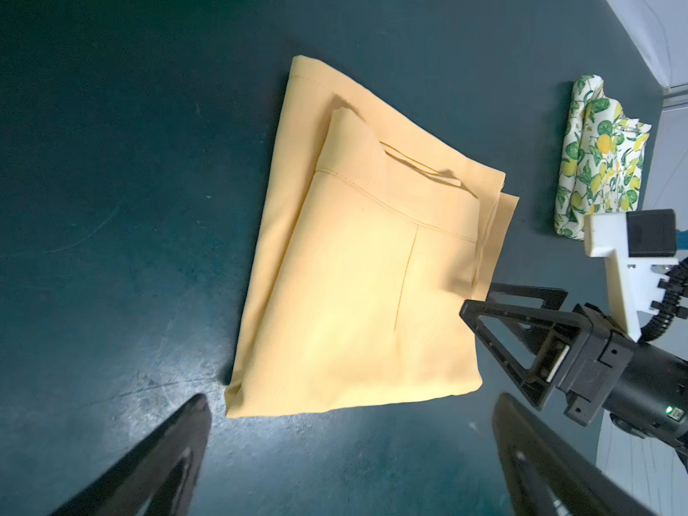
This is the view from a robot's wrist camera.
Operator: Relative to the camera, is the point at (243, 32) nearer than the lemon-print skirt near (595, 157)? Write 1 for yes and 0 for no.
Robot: 1
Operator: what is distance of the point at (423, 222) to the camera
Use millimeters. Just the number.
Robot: 237
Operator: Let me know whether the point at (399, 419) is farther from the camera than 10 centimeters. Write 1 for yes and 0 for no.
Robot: 1
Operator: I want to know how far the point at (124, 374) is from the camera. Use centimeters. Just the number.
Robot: 16
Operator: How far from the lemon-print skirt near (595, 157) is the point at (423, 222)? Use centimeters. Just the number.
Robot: 27
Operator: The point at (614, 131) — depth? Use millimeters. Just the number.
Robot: 356
